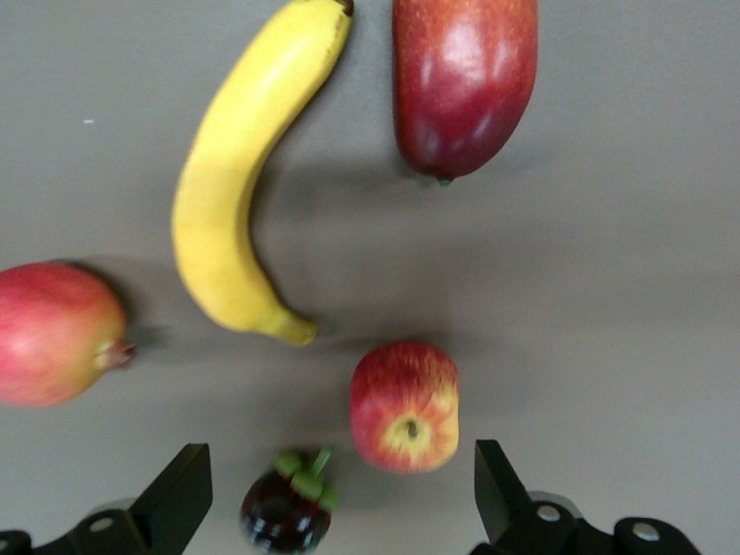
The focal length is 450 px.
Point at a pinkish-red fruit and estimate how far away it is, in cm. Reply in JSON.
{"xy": [52, 333], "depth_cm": 22.6}
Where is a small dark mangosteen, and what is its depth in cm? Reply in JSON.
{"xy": [287, 510], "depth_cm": 29.2}
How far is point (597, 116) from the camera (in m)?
0.24
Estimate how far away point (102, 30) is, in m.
0.22
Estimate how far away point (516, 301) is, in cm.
27.9
